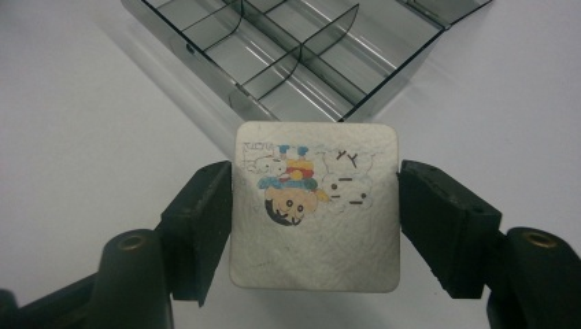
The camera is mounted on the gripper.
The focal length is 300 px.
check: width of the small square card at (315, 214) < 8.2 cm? Yes.
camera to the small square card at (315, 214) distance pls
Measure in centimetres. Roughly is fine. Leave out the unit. 9
